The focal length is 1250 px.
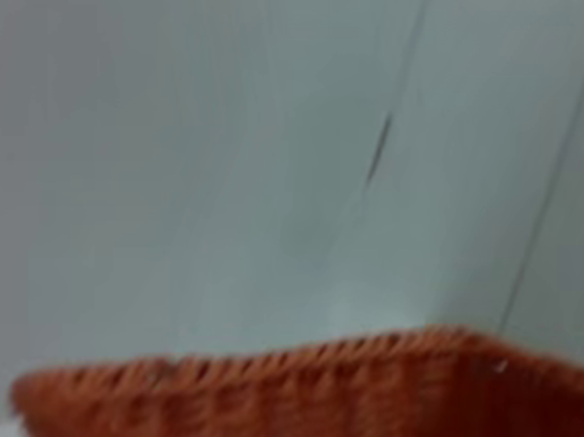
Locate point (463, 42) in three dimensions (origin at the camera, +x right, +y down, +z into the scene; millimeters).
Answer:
(116, -120, 856)

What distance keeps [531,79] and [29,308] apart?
48.0 cm

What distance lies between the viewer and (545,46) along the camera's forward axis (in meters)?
0.95

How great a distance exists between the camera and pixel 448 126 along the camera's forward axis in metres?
0.88

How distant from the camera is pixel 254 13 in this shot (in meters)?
0.68

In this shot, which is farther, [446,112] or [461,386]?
[446,112]

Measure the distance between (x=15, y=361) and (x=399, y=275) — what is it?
1.124 feet

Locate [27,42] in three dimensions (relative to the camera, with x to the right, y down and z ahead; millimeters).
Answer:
(-118, -79, 562)

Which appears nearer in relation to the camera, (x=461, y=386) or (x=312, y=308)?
(x=461, y=386)

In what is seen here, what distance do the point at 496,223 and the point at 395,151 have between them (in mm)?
185

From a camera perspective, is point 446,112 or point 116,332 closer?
point 116,332

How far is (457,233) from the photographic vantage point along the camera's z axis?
934 mm

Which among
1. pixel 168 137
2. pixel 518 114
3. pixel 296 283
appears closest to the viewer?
pixel 168 137

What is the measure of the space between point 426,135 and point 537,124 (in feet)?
0.54

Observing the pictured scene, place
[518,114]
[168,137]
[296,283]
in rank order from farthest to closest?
[518,114], [296,283], [168,137]

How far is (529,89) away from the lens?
3.124 feet

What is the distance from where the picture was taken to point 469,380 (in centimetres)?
65.4

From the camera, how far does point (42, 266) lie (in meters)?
0.61

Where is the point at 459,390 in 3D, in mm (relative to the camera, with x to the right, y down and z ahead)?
(87, 90, 657)

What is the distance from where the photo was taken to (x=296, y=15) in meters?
0.70

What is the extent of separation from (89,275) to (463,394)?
0.666ft

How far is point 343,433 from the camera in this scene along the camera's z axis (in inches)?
23.68

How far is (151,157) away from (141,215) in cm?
3.1
